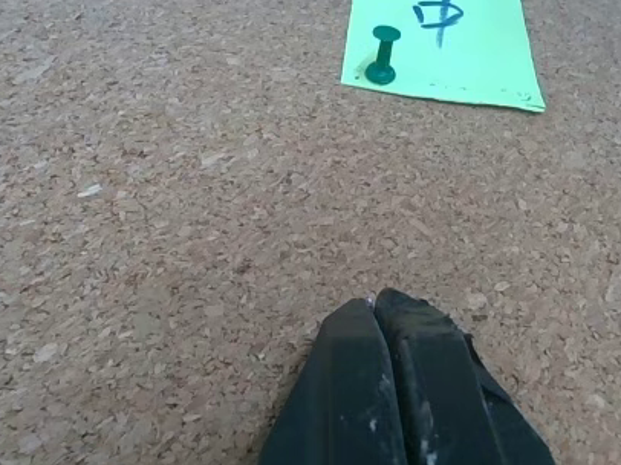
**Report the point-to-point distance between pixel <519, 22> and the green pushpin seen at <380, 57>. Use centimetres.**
6 centimetres.

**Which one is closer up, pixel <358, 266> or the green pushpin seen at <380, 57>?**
Pixel <358, 266>.

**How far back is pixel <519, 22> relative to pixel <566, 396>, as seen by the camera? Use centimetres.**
8 centimetres.

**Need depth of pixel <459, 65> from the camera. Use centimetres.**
16 centimetres.

